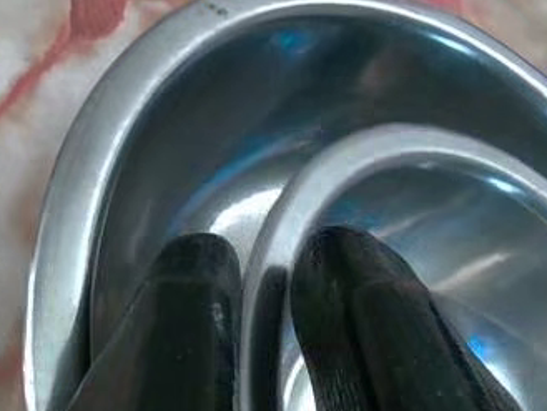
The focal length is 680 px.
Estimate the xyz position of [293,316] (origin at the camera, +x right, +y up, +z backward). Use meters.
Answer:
(0.003, -0.015, -0.093)

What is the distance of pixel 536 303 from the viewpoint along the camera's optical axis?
0.165m

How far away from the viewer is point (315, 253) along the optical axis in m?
0.094

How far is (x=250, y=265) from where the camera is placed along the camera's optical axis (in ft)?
0.328

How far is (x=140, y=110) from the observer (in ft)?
0.388

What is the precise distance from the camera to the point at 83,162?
4.33 inches

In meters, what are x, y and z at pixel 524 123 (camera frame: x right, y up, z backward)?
(0.064, 0.021, -0.178)

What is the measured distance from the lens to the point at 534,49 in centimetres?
30.3

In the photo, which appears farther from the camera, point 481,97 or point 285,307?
point 481,97

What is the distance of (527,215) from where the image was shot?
157 mm

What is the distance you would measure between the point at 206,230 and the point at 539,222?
7.5 cm

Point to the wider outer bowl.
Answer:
(183,127)

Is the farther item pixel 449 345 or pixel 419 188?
pixel 419 188

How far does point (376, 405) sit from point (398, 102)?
4.71 inches

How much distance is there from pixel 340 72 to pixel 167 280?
9.8cm

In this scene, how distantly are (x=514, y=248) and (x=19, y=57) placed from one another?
0.122m

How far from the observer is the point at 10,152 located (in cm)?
14.0
